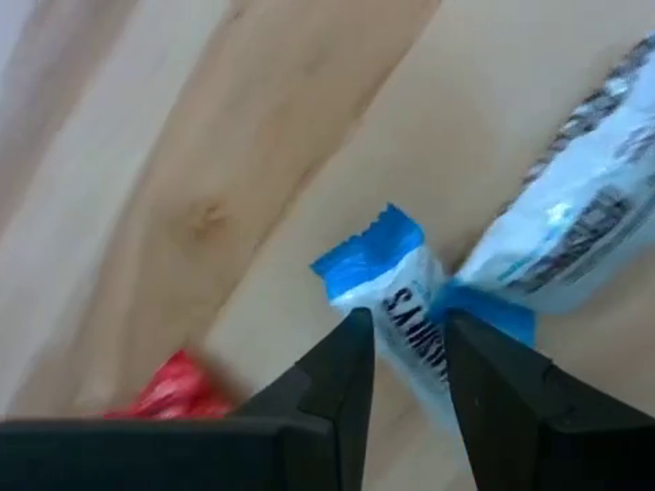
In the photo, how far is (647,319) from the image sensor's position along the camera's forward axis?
0.371 feet

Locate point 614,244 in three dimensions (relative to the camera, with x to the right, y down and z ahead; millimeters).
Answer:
(66, 0, 95)

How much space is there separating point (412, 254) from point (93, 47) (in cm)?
10.2

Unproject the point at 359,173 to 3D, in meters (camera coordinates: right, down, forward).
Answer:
(0.009, -0.019, 0.119)

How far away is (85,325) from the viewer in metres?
0.151

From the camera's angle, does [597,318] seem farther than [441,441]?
No

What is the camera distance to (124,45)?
0.123m

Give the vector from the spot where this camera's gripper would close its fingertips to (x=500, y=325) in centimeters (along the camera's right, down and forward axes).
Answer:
(2.2, 0.0, -0.2)

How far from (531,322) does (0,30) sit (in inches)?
6.41

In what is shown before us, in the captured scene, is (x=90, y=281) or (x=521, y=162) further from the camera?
(x=90, y=281)

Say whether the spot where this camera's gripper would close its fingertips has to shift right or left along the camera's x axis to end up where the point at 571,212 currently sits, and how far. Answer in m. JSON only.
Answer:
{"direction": "right", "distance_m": 0.033}

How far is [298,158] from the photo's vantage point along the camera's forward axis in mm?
122

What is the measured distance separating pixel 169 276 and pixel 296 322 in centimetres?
4.1

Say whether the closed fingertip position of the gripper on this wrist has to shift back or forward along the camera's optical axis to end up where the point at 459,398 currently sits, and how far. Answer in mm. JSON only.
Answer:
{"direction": "back", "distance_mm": 17}

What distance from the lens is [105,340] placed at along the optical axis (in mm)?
151

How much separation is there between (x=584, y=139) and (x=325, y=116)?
0.063m

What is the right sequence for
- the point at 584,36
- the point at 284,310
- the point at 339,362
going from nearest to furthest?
the point at 339,362 → the point at 584,36 → the point at 284,310

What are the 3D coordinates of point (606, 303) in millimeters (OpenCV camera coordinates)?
(77, 16, 114)

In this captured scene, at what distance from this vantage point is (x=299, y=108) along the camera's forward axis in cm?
11.8

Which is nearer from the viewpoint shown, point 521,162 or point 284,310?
point 521,162

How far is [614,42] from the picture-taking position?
0.098 metres

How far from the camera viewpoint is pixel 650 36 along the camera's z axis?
0.314ft

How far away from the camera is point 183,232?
0.442ft

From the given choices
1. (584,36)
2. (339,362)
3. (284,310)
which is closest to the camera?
(339,362)

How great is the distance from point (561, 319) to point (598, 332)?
11 millimetres

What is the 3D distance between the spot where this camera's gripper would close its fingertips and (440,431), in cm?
5.0

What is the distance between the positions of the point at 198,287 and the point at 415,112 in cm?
8.2
